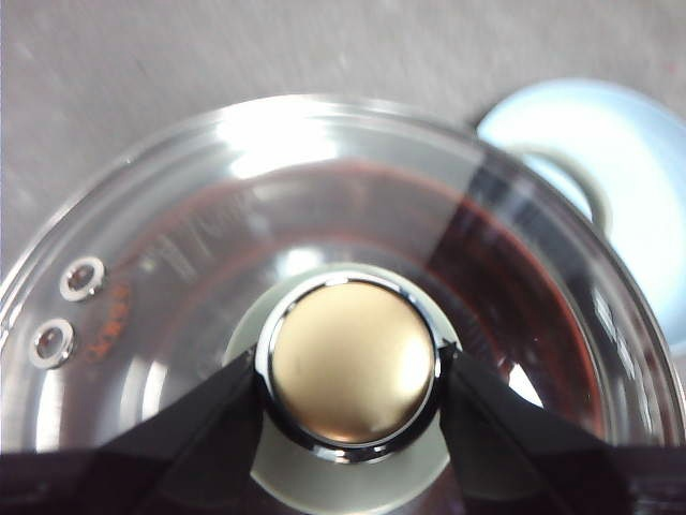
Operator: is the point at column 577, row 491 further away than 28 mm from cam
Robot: yes
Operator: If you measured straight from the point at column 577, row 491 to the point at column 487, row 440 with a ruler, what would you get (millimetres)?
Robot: 28
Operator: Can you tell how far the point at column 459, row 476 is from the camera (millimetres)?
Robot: 108
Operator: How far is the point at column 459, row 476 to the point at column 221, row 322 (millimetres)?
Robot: 115
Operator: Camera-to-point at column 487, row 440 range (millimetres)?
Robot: 91
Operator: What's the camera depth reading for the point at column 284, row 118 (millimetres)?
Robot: 206
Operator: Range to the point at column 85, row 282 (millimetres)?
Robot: 183
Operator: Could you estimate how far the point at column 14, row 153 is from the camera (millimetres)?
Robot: 355
